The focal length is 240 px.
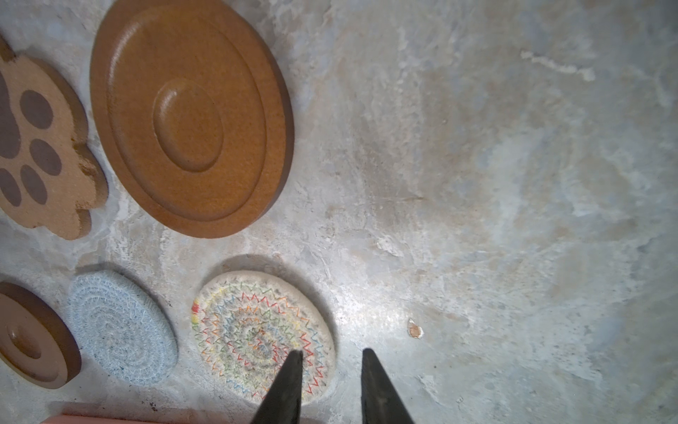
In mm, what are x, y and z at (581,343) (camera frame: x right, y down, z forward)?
(129, 53, 120)

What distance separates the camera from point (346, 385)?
165mm

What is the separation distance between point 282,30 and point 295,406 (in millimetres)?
136

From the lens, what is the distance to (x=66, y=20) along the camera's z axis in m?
0.13

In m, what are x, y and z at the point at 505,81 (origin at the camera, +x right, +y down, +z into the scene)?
(0.071, -0.054, 0.095)

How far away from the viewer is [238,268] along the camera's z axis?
154 millimetres

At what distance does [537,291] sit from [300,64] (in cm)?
15.1

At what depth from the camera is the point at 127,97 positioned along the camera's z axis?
123 mm

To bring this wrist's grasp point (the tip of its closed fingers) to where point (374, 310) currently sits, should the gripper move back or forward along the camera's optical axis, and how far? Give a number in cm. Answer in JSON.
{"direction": "forward", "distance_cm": 4.7}

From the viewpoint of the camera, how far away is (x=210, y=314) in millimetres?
163

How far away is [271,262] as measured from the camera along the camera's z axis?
147mm

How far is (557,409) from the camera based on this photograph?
13.4 centimetres

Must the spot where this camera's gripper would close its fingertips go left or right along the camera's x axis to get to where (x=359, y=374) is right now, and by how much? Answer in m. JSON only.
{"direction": "right", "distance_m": 0.023}

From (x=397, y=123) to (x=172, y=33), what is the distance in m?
0.11

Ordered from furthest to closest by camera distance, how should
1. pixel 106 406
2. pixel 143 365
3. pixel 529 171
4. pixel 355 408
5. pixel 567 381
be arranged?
1. pixel 106 406
2. pixel 143 365
3. pixel 355 408
4. pixel 567 381
5. pixel 529 171

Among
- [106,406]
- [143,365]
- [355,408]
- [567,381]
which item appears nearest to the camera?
[567,381]

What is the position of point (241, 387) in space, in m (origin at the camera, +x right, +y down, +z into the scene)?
(-0.064, 0.111, 0.181)

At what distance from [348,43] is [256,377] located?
0.647 ft

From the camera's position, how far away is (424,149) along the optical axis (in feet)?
0.36

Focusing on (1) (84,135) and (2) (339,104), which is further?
(1) (84,135)

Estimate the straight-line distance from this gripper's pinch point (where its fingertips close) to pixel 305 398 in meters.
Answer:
0.10

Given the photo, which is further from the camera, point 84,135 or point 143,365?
point 143,365

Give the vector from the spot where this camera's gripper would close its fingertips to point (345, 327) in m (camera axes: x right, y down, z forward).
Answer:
(0.013, 0.007, 0.055)

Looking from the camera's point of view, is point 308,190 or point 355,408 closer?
point 308,190

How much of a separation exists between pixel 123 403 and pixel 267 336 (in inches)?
8.42

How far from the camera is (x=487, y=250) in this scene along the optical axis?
11.6cm

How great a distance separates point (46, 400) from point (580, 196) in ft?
1.71
